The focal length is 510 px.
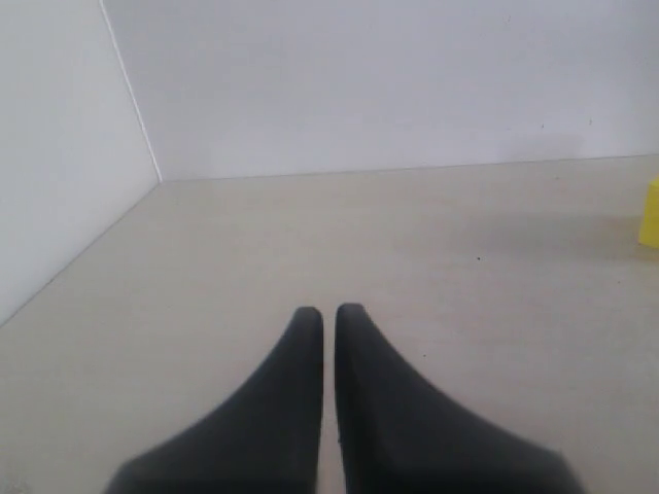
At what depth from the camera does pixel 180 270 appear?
54.2 centimetres

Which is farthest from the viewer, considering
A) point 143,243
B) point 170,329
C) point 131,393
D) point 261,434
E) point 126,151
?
point 126,151

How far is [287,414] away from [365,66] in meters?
0.617

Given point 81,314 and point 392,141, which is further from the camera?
point 392,141

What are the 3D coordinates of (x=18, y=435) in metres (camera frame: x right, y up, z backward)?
(-0.222, -0.152, -0.366)

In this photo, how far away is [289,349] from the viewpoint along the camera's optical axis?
0.091m

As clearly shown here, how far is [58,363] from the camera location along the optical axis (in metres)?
0.431

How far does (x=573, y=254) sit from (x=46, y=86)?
0.576 metres

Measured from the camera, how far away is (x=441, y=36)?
60.5cm

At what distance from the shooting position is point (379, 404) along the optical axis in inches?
2.86

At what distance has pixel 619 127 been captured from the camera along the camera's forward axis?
0.624m

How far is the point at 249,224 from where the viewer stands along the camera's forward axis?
617 millimetres

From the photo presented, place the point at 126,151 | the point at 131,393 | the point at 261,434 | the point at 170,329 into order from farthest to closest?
the point at 126,151, the point at 170,329, the point at 131,393, the point at 261,434

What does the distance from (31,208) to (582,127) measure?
25.44 inches

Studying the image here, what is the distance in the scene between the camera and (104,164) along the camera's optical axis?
0.669 metres

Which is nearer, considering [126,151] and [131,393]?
[131,393]

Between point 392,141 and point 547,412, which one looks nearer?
point 547,412

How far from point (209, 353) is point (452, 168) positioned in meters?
0.422

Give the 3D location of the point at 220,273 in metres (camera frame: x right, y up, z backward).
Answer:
(-0.111, -0.051, -0.526)

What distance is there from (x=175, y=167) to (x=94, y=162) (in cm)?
14.8

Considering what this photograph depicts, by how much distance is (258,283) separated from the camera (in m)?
0.500

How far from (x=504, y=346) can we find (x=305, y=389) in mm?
343

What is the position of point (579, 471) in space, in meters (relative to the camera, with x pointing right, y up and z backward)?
(0.143, -0.141, -0.291)
